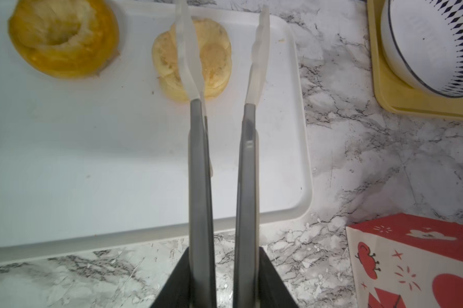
- the small oval roll seen at (64, 33) approach depth from the fingertips: 14.5cm
- the white tray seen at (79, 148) horizontal side vs hand: left
- shift to point the fingers at the small oval roll seen at (64, 33): left 15.8cm, up 11.4cm
